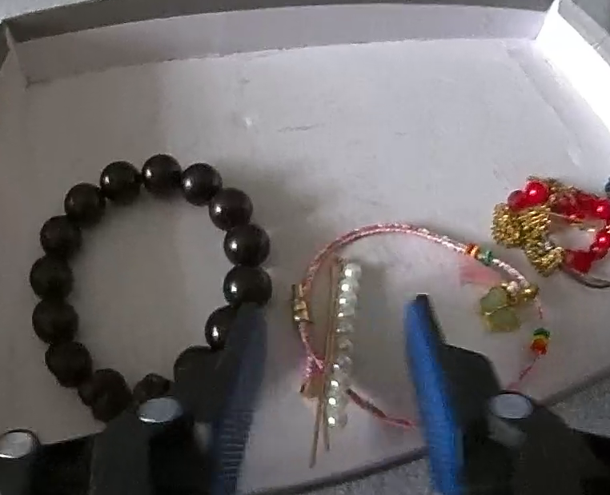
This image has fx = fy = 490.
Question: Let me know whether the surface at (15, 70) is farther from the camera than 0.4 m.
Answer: Nope

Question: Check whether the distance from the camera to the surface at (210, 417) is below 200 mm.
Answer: Yep

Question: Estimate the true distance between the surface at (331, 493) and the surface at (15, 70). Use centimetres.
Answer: It's about 20.2 cm.

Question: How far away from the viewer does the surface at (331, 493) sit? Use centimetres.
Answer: It's about 12.1 cm away.

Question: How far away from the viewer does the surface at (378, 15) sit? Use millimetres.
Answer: About 215 mm.

